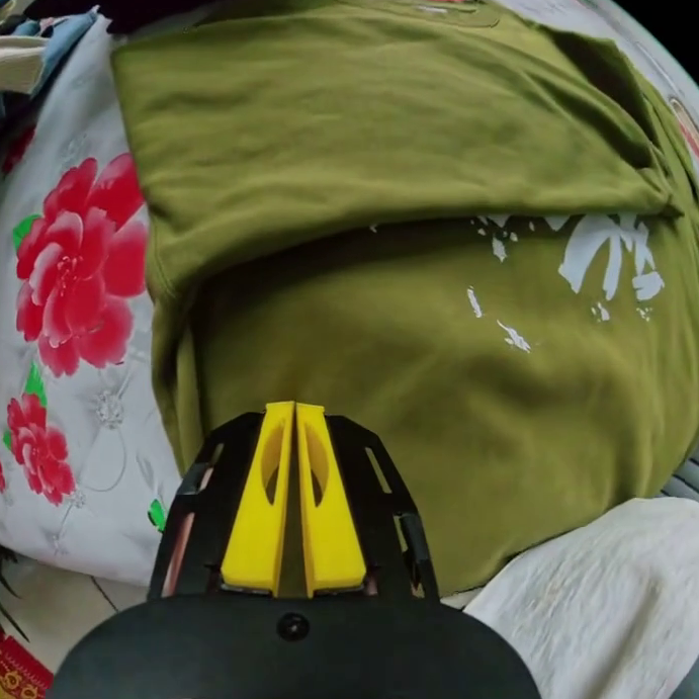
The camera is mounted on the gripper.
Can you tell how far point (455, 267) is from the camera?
Roughly 17 cm from the viewpoint.
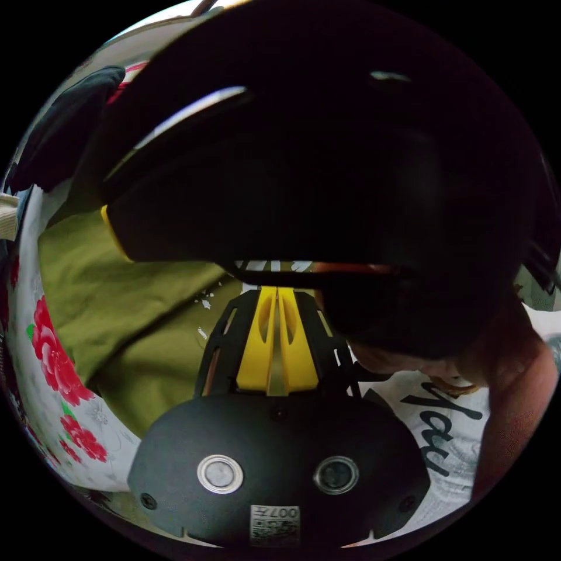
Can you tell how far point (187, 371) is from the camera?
Roughly 16 cm from the viewpoint.
